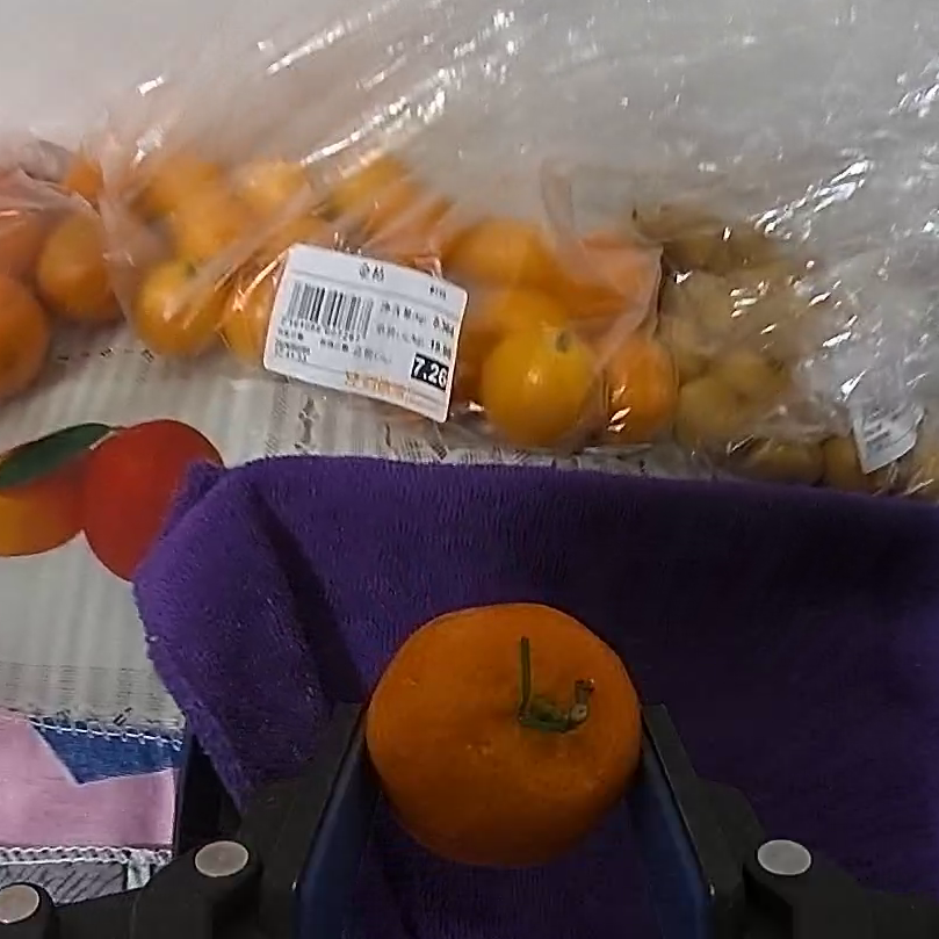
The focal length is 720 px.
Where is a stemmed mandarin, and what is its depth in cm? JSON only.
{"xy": [504, 749], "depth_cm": 9.5}
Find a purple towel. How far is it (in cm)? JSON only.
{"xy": [745, 619], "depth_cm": 17.3}
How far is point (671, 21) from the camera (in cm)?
15.0
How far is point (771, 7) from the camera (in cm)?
14.9
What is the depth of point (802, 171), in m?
0.177
